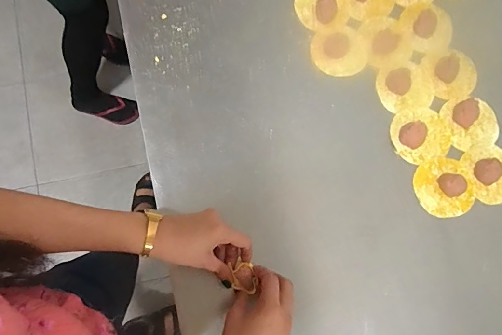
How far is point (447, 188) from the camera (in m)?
0.498
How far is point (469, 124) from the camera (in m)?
0.531
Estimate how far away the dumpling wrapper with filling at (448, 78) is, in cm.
55.1
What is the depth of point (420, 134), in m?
0.515
